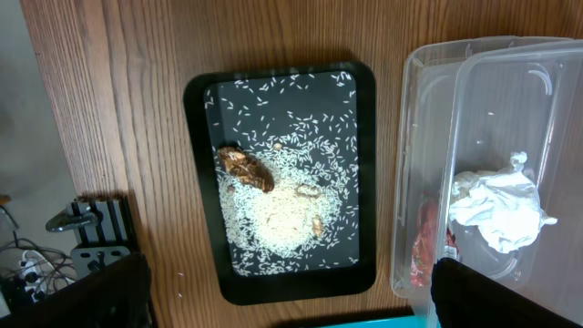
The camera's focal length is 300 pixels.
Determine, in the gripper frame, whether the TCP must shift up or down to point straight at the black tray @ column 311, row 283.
The gripper should go down.

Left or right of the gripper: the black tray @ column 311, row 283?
Right for the black tray @ column 311, row 283.

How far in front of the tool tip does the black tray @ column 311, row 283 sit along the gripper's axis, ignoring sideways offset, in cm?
It's 21.2 cm.

